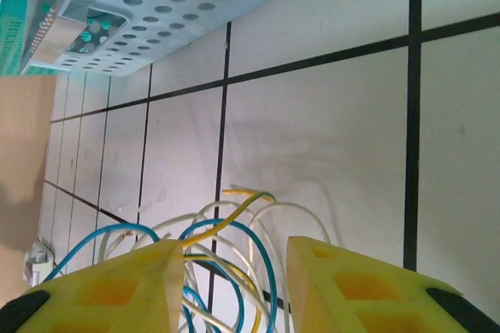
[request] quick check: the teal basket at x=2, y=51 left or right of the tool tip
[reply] Left.
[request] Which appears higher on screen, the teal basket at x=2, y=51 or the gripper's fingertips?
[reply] The teal basket at x=2, y=51.
